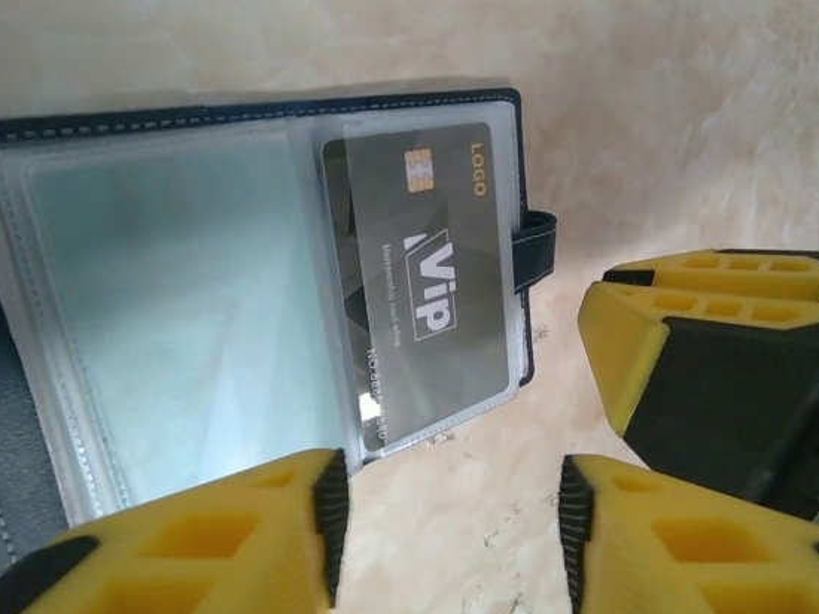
Question: If you covered the half of the photo that doesn't show the part of the card holder near (34, 215), which half would stay visible, left or right?
Answer: left

Question: In photo terms, if a rope tied to the card holder near (34, 215) is pulled leftwards, does the card holder near (34, 215) move toward the centre or away from the centre?
Answer: away from the centre

